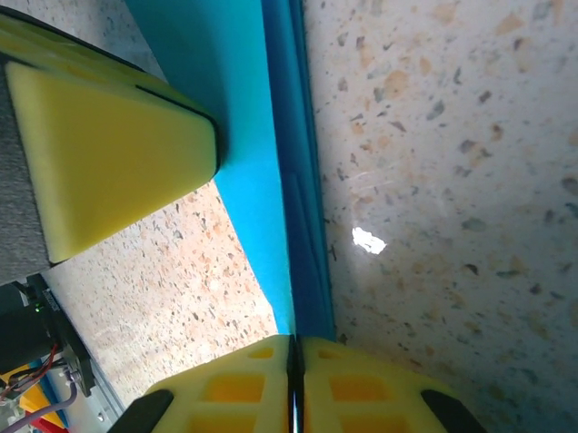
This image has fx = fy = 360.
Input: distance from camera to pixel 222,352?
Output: 142 millimeters
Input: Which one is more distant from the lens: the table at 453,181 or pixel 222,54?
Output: pixel 222,54
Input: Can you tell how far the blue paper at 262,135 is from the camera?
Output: 82 millimeters
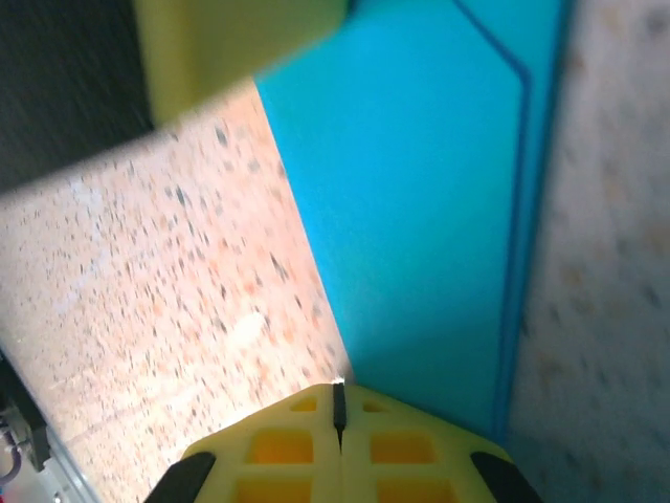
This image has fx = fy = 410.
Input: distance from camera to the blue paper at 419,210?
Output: 69 millimeters
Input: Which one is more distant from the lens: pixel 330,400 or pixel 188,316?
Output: pixel 188,316
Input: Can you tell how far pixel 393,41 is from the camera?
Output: 63 millimeters
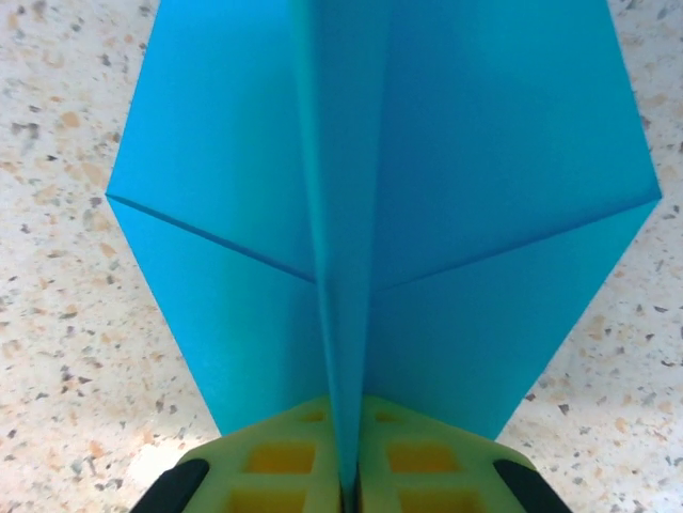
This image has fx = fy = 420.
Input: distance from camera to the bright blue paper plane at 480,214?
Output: 79 millimeters
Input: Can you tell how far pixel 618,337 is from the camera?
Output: 94 millimeters
